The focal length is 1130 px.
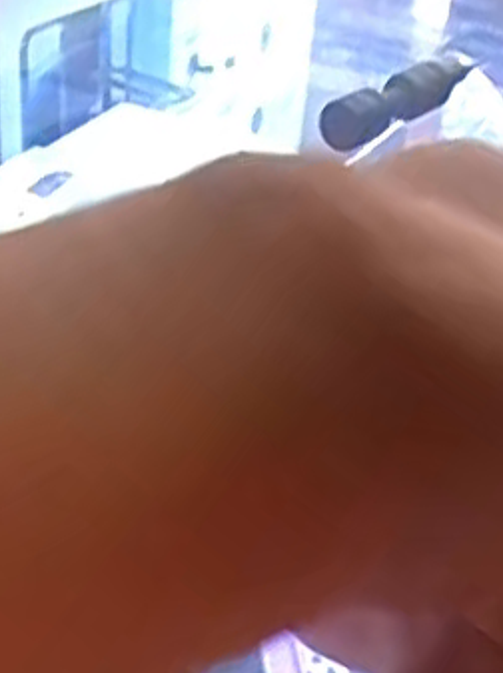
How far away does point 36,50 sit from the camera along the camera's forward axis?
2.445 metres

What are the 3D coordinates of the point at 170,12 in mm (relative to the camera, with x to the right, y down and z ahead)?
(-191, -763, 2755)

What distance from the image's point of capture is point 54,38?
2.438 m

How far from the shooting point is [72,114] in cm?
247.5

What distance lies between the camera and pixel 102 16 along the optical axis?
8.155 feet

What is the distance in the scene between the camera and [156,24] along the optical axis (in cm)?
268.3

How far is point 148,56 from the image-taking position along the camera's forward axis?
262.4 cm

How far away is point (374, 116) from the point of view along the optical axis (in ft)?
1.290

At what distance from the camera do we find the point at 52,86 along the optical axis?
2467mm

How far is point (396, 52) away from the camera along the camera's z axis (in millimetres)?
1392
